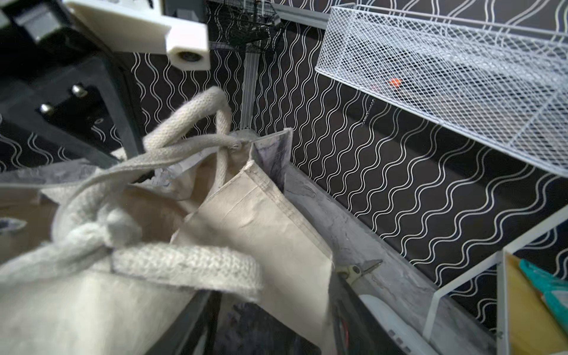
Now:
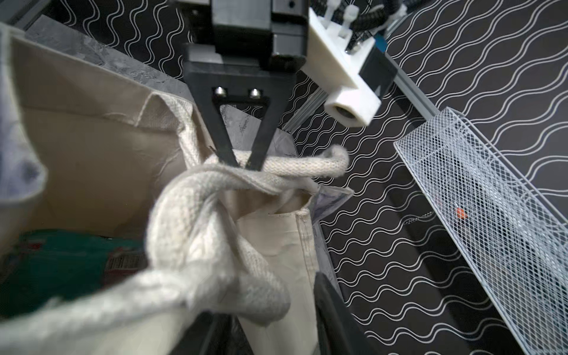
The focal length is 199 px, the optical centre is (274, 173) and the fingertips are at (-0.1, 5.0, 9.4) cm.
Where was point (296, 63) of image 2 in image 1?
[73, 36]
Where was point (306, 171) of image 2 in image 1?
[178, 123]
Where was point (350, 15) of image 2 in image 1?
out of view
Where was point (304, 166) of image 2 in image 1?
[174, 120]
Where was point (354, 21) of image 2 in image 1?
out of view
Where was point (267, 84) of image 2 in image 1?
[80, 75]
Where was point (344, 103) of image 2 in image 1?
[170, 47]
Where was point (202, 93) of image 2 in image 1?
[33, 121]
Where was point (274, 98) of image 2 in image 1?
[97, 82]
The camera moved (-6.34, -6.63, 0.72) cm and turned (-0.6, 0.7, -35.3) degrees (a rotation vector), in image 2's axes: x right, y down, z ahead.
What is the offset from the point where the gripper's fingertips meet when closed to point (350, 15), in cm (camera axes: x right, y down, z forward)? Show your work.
In image 1: out of view, so can't triangulate
Depth ≈ 13.2 cm
Right of the camera ≈ 5.1 cm
Down from the camera ≈ -9.8 cm
From the fingertips = (right, down, depth) − fingertips = (5.1, -9.8, 13.2) − (-0.1, 5.0, 9.4) = (5.2, -14.8, 3.8) cm
Between the fingers? no
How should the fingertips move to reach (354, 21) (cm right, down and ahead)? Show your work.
In image 1: out of view, so can't triangulate
Depth ≈ 13.5 cm
Right of the camera ≈ 5.4 cm
Down from the camera ≈ -9.7 cm
From the fingertips = (right, down, depth) − fingertips = (5.4, -9.7, 13.5) − (-0.1, 5.0, 9.4) = (5.5, -14.7, 4.1) cm
Between the fingers? no
